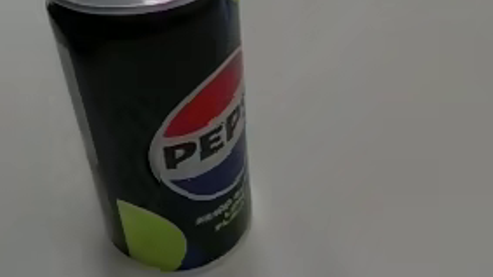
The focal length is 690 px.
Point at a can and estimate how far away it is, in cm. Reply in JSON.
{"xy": [148, 35], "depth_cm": 16.5}
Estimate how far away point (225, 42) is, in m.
0.182
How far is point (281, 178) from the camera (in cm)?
25.1
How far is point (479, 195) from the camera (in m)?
0.243
